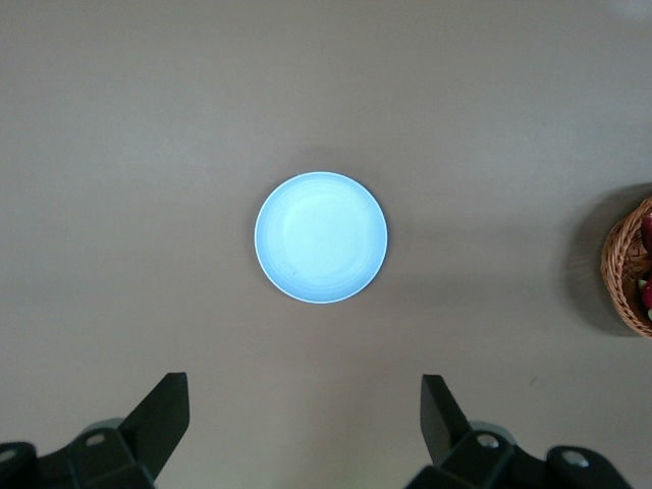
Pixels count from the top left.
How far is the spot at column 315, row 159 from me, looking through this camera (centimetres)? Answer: Approximately 60.0 cm.
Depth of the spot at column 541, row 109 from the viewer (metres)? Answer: Looks like 0.596 m.
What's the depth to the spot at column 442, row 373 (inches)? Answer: The camera is 26.0 in from the spot at column 442, row 373.
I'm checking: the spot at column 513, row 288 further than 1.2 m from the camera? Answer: nope
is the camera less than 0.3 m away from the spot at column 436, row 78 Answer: nope
